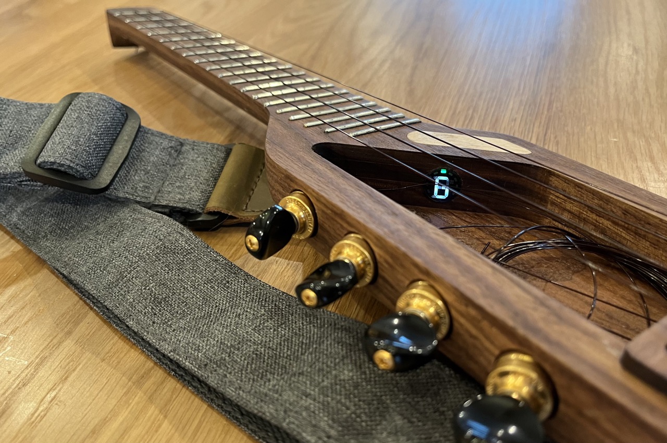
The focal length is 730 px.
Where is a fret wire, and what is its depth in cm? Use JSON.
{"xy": [318, 104], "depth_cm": 36.2}
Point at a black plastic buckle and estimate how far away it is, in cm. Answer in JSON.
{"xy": [66, 177], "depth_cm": 34.5}
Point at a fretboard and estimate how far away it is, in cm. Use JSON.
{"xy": [252, 75], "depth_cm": 40.3}
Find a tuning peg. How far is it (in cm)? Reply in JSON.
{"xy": [409, 330], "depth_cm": 24.4}
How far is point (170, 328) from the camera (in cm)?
29.5
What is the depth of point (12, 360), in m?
0.298
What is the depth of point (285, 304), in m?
0.298
